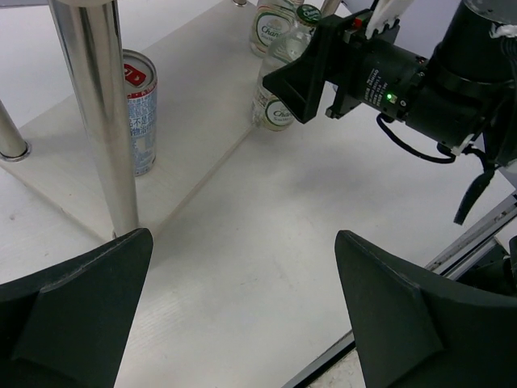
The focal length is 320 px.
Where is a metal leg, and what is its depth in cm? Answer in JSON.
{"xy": [86, 23], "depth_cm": 11.5}
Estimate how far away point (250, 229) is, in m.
0.444
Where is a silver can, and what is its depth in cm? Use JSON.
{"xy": [139, 68], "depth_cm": 26.2}
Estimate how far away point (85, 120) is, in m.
0.164
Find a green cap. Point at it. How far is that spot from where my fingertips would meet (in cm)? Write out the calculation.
Where the fingertips would meet: pixel (243, 235), depth ≈ 14.9 cm
Green cap: pixel (309, 15), depth ≈ 29.8 cm
Ahead = object depth − fingertip depth = 29.8 − 14.9 = 14.9 cm
Right of the fingertips ≈ 5.8 cm
Down from the fingertips ≈ -19.2 cm
Straight-line distance = √(ahead² + right² + down²) = √(14.9² + 5.8² + (-19.2)²) = 25.0 cm
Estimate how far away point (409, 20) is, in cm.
71.7
